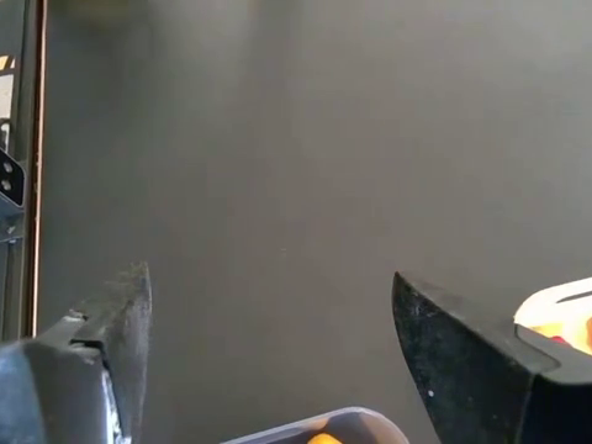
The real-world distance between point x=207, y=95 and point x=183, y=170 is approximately 9.0 cm.
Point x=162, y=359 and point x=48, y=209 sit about 17.0 cm from each other.
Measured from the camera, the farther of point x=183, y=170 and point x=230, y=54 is point x=230, y=54.
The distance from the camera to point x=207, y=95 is 39.0 cm.
